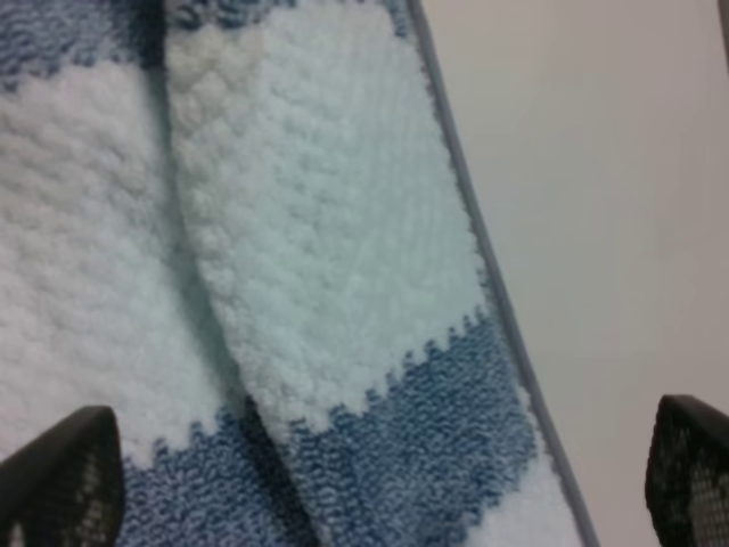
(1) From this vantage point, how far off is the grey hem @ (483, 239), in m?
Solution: The grey hem @ (483, 239) sits about 0.238 m away.
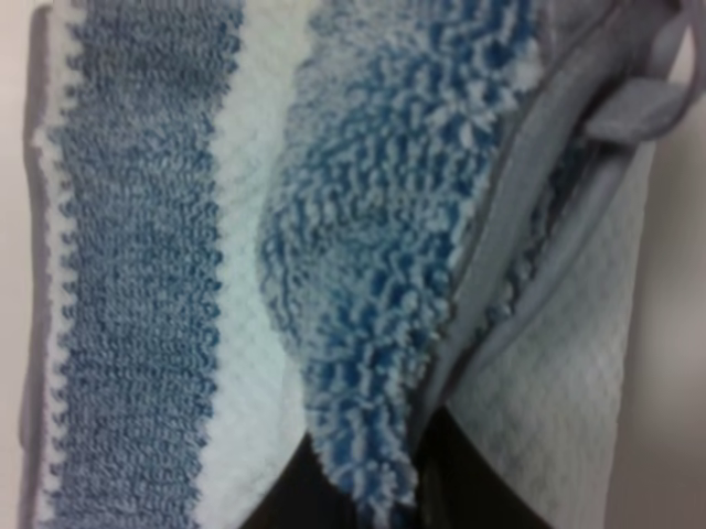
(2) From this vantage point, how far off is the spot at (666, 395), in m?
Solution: The spot at (666, 395) sits about 0.236 m away.
